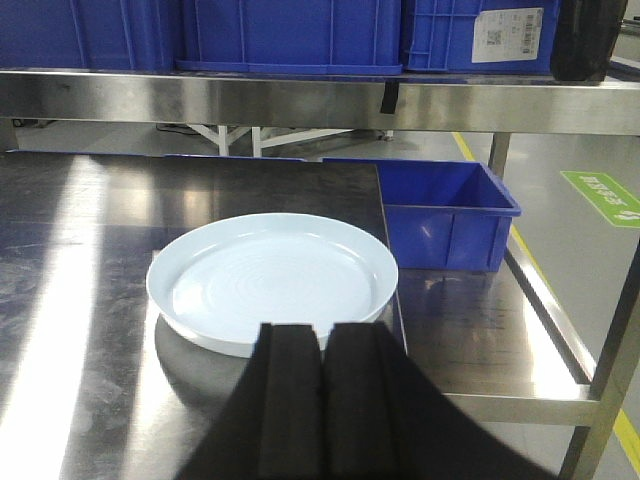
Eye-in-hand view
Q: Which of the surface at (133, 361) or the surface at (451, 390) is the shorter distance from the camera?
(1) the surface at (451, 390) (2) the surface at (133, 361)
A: (2) the surface at (133, 361)
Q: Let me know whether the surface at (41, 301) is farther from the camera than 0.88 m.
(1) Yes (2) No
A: (2) No
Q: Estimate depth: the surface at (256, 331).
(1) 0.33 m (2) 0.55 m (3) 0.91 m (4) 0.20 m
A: (1) 0.33 m
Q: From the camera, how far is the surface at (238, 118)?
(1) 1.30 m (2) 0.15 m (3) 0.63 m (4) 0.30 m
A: (3) 0.63 m
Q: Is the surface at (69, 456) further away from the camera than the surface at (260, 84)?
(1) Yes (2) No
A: (2) No
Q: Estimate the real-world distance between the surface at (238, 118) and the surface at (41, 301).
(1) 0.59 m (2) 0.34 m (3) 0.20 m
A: (2) 0.34 m
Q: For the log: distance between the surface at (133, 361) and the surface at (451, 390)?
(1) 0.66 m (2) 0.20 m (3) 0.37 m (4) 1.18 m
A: (1) 0.66 m
